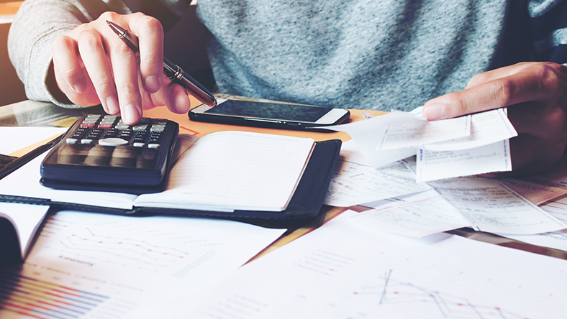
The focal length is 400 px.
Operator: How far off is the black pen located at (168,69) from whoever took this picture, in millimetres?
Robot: 367
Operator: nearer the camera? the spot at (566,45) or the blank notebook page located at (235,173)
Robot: blank notebook page located at (235,173)
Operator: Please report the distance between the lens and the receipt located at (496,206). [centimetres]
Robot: 26.3
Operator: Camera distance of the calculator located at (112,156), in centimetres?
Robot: 26.6
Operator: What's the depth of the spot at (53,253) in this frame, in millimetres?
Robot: 219
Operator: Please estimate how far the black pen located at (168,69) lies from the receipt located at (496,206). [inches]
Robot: 11.4
